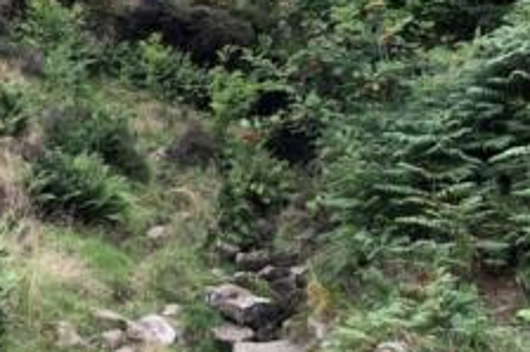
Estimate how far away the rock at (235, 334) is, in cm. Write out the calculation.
Edges: (211, 329), (253, 339)
Actual span: about 38.0 cm
Span in the image = sqrt((253 - 211)^2 + (339 - 329)^2) = 43 px
Focal length: about 920 px
Distance = focal length * actual span / span in the image = 920 * 38.0 / 43 = 813.0 cm
